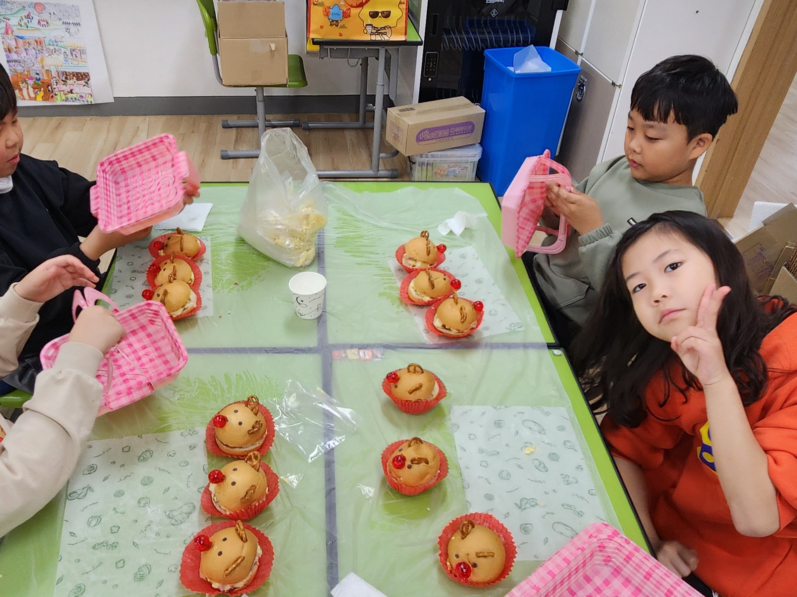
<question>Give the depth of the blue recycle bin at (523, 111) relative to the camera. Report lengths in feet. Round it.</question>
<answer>Approx. 8 feet.</answer>
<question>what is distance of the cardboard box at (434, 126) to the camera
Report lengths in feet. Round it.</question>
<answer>Approx. 8 feet.</answer>
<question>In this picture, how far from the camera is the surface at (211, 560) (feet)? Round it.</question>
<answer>Approx. 3 feet.</answer>
